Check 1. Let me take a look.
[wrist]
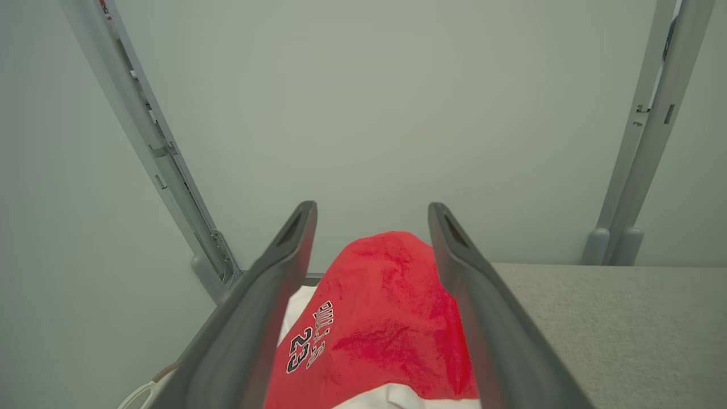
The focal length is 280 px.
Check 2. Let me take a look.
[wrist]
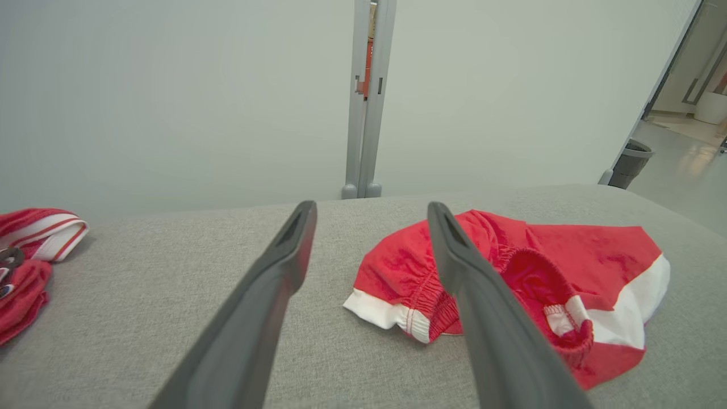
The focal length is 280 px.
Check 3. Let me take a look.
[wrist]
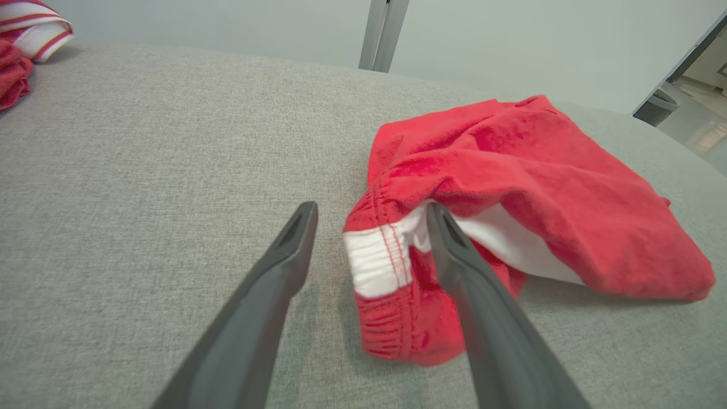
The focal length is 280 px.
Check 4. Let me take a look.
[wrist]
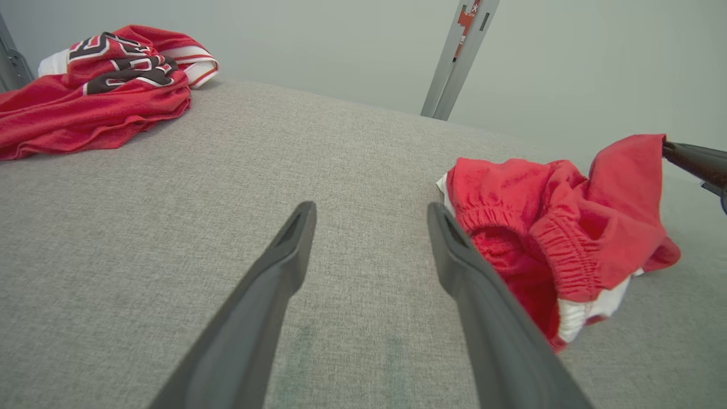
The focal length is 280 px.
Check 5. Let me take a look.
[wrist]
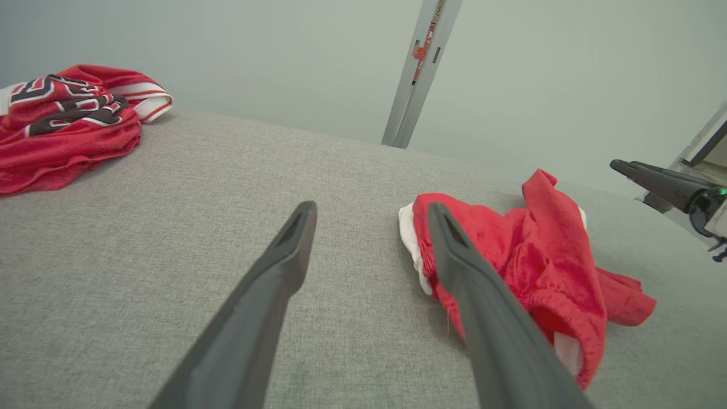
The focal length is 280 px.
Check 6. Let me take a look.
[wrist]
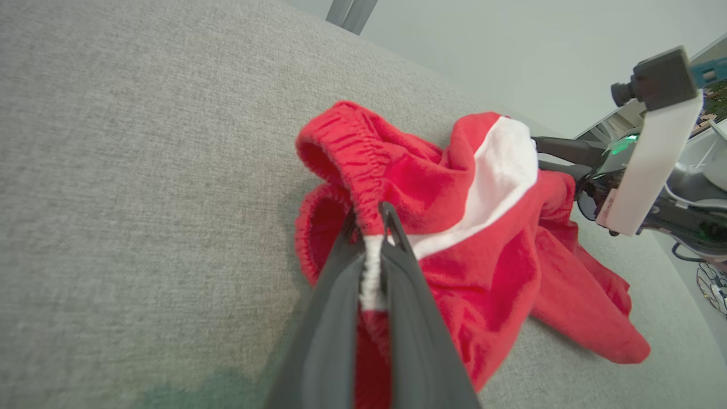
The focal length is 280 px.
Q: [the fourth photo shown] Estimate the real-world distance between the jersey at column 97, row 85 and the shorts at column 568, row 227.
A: The distance is about 354 millimetres.
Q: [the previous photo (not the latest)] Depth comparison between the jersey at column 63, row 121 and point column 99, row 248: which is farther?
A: The jersey at column 63, row 121 is more distant.
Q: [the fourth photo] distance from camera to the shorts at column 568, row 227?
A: About 146 millimetres from the camera.
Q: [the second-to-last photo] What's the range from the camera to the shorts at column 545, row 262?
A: Looks like 208 millimetres.
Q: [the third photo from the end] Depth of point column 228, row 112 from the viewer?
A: 298 millimetres, roughly.
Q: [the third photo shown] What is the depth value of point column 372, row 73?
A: Somewhere near 357 millimetres.
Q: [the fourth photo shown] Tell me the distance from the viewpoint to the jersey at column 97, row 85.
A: Approximately 217 millimetres.
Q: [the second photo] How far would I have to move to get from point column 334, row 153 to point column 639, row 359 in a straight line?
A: Somewhere around 585 millimetres.
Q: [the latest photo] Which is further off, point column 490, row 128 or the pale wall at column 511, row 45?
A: the pale wall at column 511, row 45
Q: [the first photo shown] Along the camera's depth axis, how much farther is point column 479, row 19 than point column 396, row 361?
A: 223 millimetres.
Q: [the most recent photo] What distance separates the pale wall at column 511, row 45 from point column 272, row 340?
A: Best guess: 777 millimetres.
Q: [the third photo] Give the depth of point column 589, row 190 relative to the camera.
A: Estimated at 159 millimetres.
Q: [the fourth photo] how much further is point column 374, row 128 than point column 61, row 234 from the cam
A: Point column 374, row 128 is 174 millimetres farther back.
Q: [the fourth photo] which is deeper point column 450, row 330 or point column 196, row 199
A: Point column 196, row 199 is further.
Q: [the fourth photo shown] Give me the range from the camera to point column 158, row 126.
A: Its depth is about 256 millimetres.
